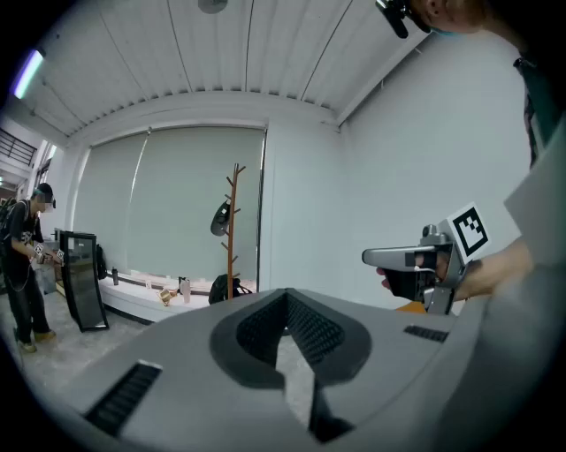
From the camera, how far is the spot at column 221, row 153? 4.7 ft
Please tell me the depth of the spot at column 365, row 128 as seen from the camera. 4.0 ft
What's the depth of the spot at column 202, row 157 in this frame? 4.5 ft
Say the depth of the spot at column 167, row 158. 4.1 ft
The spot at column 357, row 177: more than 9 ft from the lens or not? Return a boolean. false
